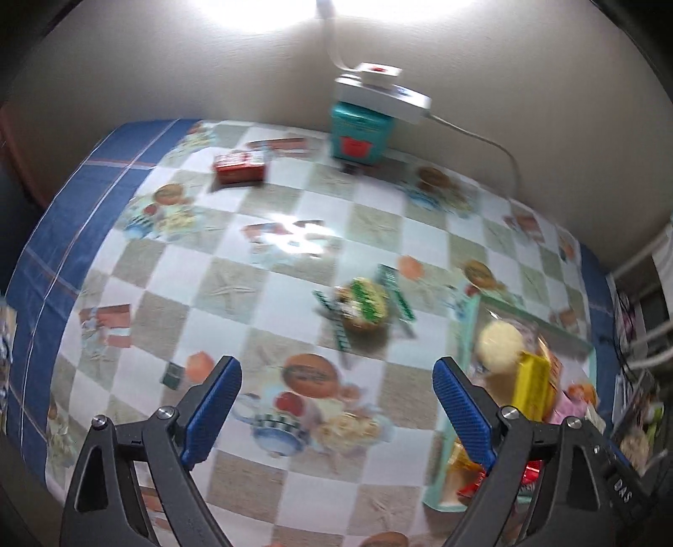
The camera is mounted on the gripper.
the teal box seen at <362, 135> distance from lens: 29.2 cm
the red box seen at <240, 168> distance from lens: 28.2 cm
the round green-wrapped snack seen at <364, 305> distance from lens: 23.4 cm
